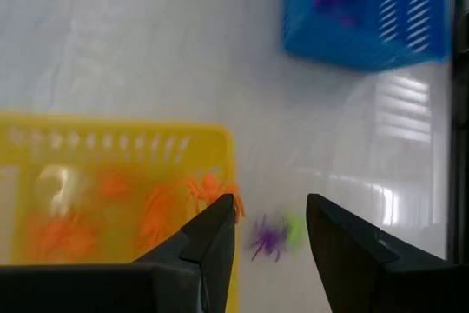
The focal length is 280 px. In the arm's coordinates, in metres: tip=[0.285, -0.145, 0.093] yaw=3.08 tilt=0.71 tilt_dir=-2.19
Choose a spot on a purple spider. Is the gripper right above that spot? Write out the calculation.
Purple spider: pixel (267, 239)
Going straight down, the gripper lands at: (212, 215)
Gap right in the image ≈ 0.039 m
Gap up in the image ≈ -0.016 m
Image right, in the arm's axes = (cos(yaw), sin(yaw)) = (cos(3.08), sin(3.08)) = (-0.998, 0.062)
Image up, in the arm's axes = (-sin(yaw), cos(yaw)) = (-0.062, -0.998)
Move = gap right × image right + gap up × image up = 0.039 × (-0.998, 0.062) + (-0.016) × (-0.062, -0.998) = (-0.038, 0.018) m
New position = tip + move = (0.285, -0.145) + (-0.038, 0.018) = (0.247, -0.127) m
Distance to move = √((-0.038)² + 0.018²) = 0.042 m
Lined up (within 0.02 m)? 0.042 ≥ 0.02, so no
